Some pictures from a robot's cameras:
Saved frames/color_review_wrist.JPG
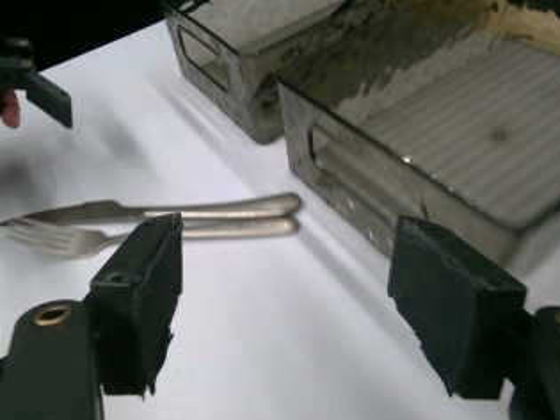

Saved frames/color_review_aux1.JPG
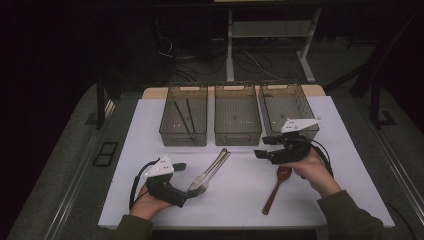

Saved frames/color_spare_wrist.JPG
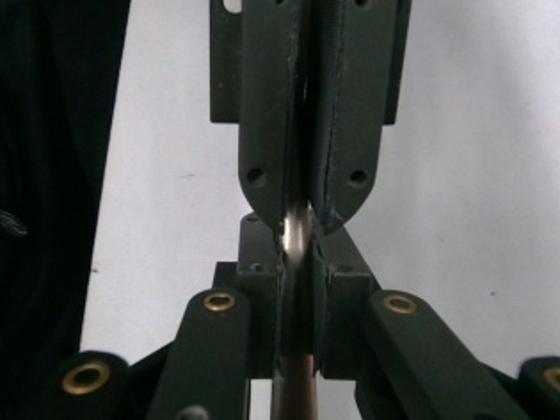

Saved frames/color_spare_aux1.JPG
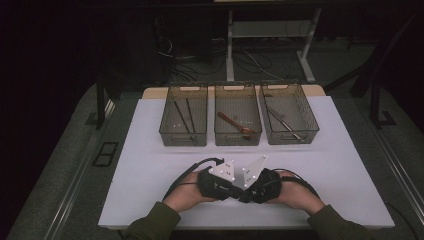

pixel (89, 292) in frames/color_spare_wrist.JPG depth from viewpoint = 0.122 m.
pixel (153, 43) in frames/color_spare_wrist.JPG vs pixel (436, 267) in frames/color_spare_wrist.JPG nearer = Pixel (436, 267) in frames/color_spare_wrist.JPG.
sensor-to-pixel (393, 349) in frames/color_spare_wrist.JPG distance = 0.057 m.
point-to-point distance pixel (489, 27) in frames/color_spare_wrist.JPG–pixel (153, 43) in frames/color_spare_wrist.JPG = 0.134 m.
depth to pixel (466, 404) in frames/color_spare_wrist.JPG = 0.047 m.
